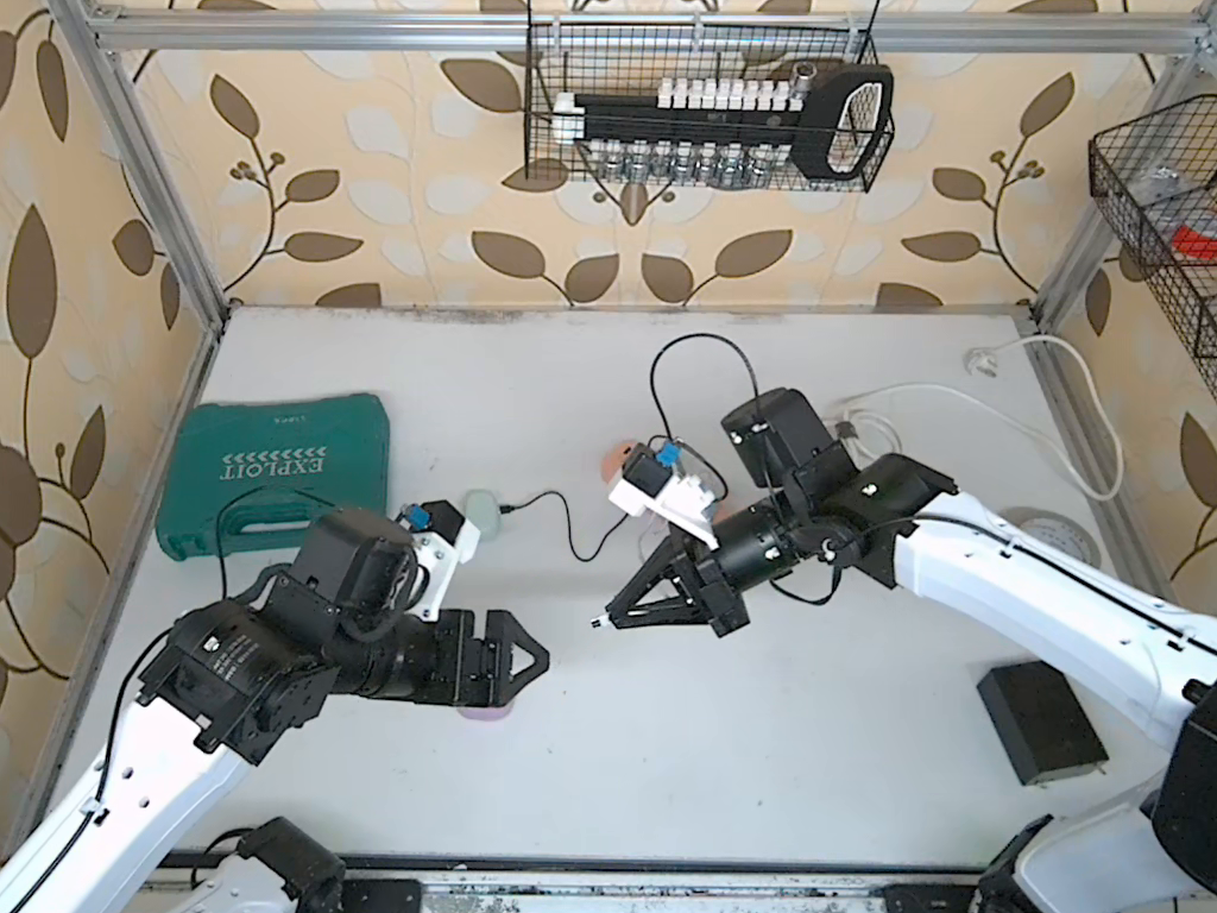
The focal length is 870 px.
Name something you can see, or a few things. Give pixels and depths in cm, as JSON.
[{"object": "black white socket set", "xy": [827, 120], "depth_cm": 84.5}, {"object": "green plastic tool case", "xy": [233, 480], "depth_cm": 99.5}, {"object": "red object in basket", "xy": [1200, 237], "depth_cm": 81.1}]
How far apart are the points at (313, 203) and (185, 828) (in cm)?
83.5
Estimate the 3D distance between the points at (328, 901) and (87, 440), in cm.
58.2
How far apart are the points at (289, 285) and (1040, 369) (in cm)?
104.0
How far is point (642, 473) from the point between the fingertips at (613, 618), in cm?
13.1
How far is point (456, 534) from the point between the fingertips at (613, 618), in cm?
14.6
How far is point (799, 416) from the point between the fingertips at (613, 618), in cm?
22.2
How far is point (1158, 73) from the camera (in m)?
0.985
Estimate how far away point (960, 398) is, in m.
1.121
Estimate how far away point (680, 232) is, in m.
1.161
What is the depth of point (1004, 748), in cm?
84.7
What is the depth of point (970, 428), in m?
1.094
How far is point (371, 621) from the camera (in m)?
0.562
